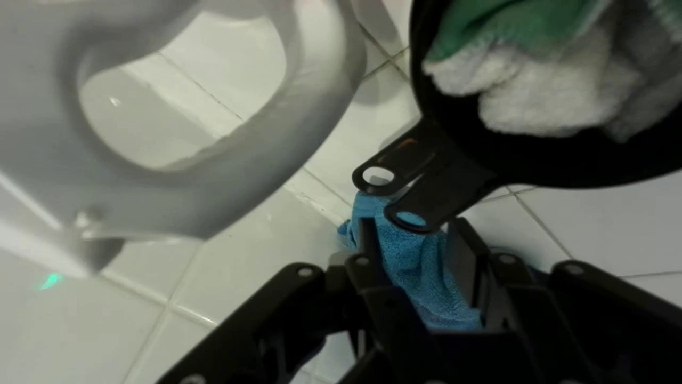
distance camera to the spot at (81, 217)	6.7 cm
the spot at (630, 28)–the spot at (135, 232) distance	12.4 cm
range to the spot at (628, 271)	27.1 cm
